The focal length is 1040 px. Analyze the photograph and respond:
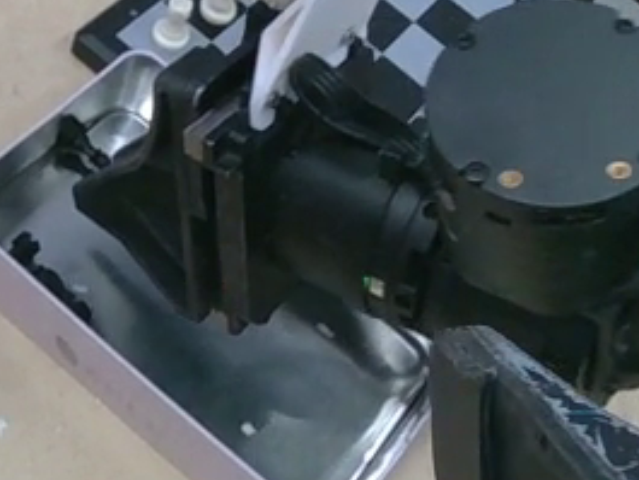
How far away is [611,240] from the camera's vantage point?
22.8cm

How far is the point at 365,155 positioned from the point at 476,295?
0.176 ft

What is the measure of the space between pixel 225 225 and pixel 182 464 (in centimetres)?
13.6

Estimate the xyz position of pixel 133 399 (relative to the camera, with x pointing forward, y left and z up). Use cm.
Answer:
(39.6, 7.1, -6.0)

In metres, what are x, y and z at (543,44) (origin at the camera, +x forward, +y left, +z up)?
(0.232, -0.050, 0.044)

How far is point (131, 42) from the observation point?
479 millimetres

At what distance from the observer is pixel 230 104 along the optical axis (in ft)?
0.973

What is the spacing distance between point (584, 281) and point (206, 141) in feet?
0.359

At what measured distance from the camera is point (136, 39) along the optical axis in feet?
1.573

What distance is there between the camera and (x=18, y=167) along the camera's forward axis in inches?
16.63

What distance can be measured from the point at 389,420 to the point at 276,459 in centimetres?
5.4

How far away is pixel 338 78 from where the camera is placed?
30.4 centimetres

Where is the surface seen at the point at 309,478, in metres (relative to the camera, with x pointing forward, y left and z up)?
(0.428, 0.005, -0.096)

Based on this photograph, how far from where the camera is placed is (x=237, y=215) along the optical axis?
0.306m

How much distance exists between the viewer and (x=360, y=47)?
31.8 cm

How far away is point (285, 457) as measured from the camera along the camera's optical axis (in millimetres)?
429

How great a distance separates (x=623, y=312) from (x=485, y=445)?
0.485ft
